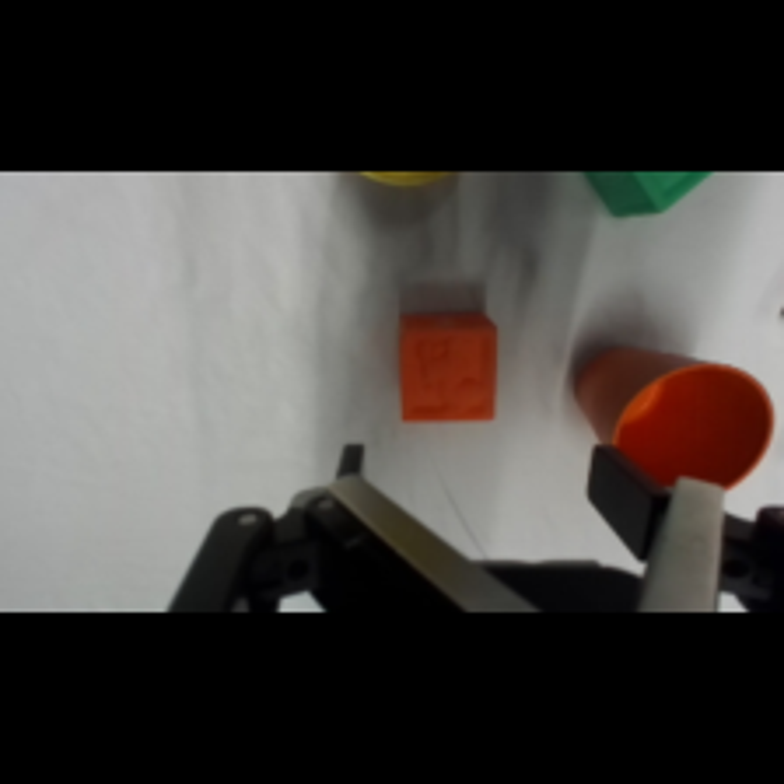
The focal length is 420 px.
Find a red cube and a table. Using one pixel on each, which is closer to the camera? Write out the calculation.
Red cube: pixel (449, 369), depth ≈ 24.3 cm
Table: pixel (176, 351), depth ≈ 29.8 cm
Comparison: 24.3 < 29.8
Answer: red cube
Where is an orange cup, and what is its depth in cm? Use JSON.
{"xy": [687, 418], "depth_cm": 26.7}
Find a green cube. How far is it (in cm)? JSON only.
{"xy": [645, 190], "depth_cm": 21.0}
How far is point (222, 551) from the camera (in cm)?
8.9
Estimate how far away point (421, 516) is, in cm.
33.7
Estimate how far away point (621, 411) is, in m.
0.218
